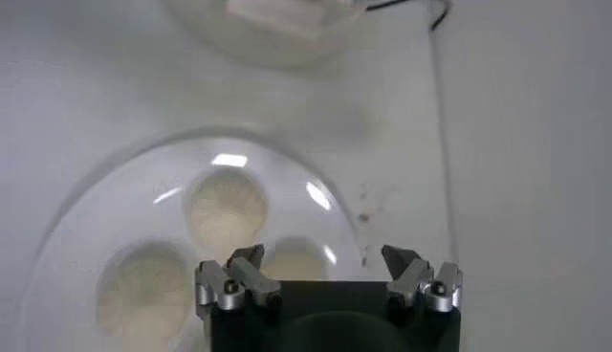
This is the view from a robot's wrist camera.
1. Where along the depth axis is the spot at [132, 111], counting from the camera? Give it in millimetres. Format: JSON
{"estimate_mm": 325}
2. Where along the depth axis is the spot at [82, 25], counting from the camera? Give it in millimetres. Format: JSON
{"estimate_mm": 323}
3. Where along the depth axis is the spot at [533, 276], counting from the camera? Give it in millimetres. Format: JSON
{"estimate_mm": 384}
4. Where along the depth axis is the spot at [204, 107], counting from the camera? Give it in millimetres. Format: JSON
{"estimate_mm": 349}
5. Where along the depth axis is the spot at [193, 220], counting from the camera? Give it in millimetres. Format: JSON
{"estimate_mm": 323}
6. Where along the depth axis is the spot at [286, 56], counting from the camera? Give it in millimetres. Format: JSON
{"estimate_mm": 392}
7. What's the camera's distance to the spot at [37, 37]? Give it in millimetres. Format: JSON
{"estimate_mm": 308}
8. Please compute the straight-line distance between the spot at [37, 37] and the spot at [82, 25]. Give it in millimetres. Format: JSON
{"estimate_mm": 41}
